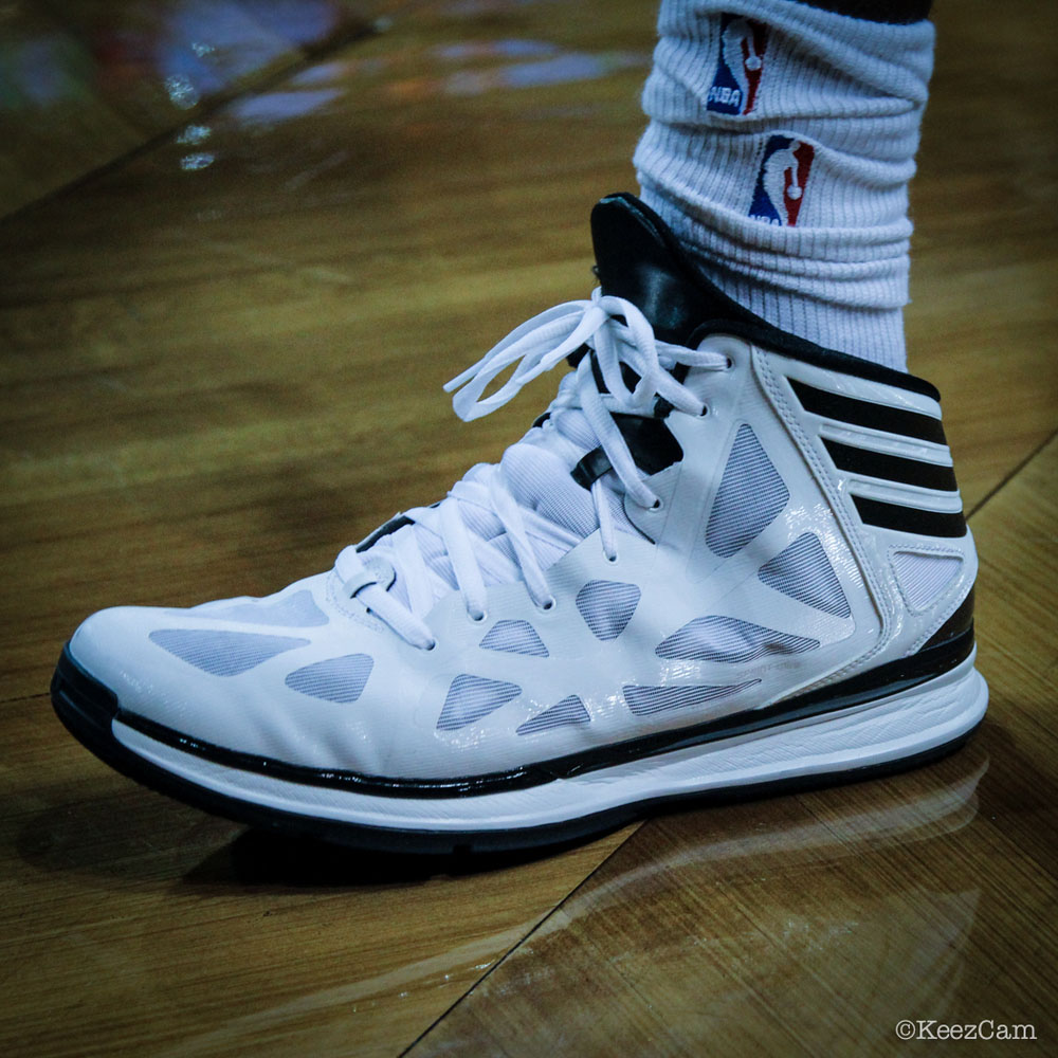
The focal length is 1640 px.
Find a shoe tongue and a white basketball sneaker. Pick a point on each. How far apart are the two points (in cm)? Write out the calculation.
Shoe tongue: pixel (653, 270), depth: about 54.8 cm
White basketball sneaker: pixel (586, 601), depth: about 55.8 cm
Gap across the image: about 11.3 cm
Depth gap = 55.8 - 54.8 = 1.0 cm
Total distance = sqrt(gap across the image^2 + depth gap^2) = sqrt(11.3^2 + 1.0^2) = 11.3 cm
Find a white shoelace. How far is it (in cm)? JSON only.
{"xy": [494, 490], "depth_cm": 58.0}
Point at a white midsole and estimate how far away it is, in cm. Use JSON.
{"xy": [627, 782], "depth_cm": 56.6}
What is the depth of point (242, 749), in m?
0.541
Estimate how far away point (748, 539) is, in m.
0.555
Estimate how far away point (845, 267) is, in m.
0.541
